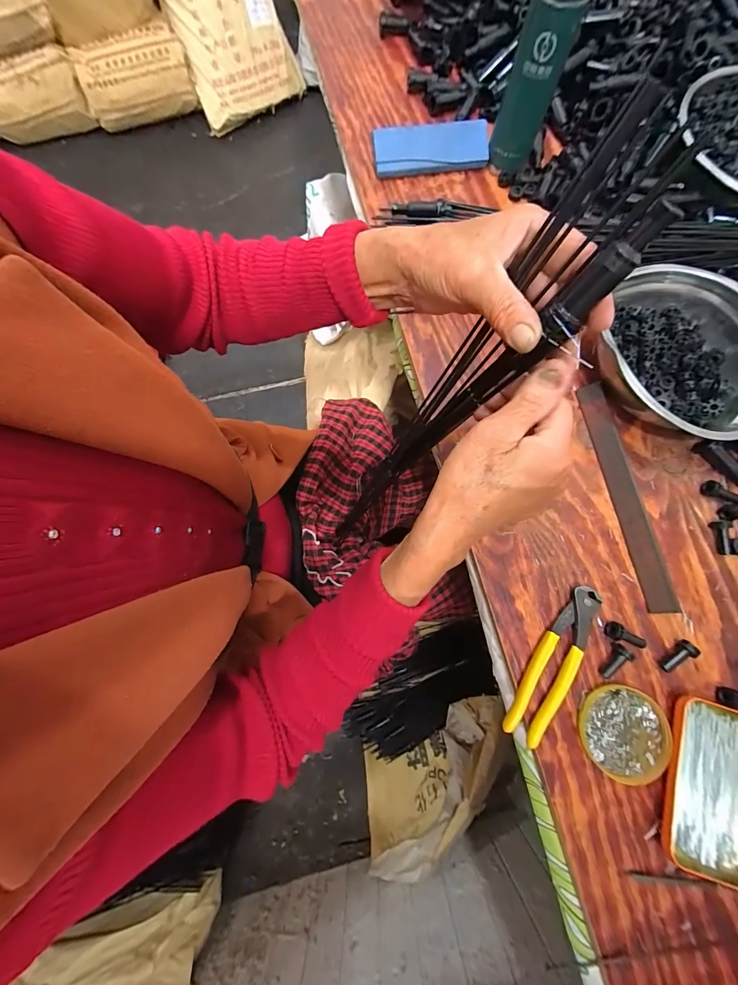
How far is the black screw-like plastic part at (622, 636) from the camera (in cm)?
36.6
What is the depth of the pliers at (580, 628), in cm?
36.1
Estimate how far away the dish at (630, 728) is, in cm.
34.8
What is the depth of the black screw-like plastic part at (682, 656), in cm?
36.3
